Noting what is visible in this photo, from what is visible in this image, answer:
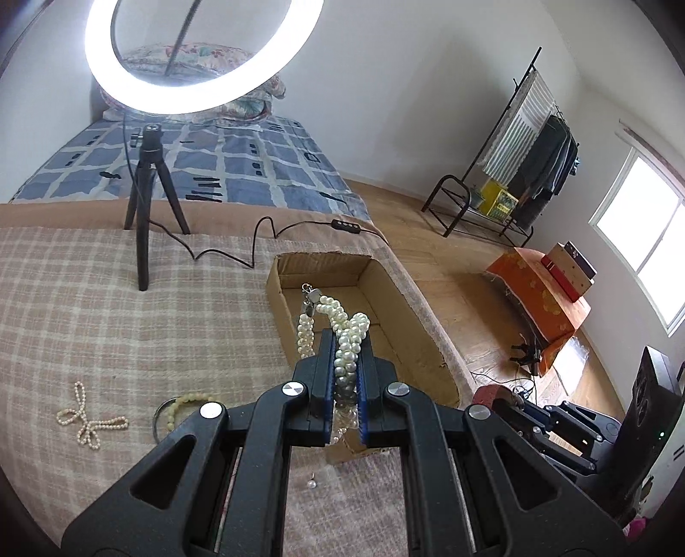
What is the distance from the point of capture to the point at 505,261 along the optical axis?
55.96 inches

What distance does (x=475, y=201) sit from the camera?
70.39 inches

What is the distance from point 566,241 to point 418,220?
2016 mm

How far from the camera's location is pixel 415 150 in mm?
1781

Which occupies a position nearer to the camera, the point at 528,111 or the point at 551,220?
the point at 528,111

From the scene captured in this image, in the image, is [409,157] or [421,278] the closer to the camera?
[421,278]

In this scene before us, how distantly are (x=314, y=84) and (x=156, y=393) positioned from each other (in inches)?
61.83

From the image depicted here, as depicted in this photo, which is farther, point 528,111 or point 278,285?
point 528,111

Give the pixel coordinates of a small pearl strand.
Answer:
(93,426)

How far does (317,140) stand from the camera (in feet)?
4.958

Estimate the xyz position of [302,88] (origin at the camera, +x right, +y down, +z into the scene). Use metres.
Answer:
(-0.235, -1.025, 1.223)

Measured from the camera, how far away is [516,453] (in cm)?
4.3

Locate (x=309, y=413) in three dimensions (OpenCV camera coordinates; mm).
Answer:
(-10, 43, 71)

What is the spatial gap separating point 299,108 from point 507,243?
8.397 ft

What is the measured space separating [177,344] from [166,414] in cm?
8.3

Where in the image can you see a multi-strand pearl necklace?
[343,339]

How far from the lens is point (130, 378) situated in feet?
0.621

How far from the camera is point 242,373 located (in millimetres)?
260

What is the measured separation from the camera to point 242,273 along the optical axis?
367 mm
